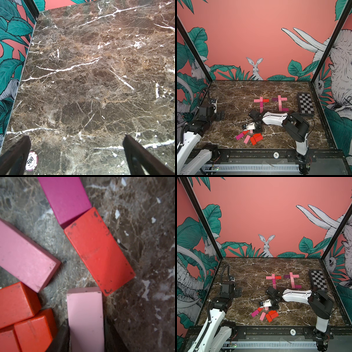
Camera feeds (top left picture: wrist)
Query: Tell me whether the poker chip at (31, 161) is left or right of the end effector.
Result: left
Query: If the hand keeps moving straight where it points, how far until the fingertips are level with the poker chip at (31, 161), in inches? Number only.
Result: 3.1
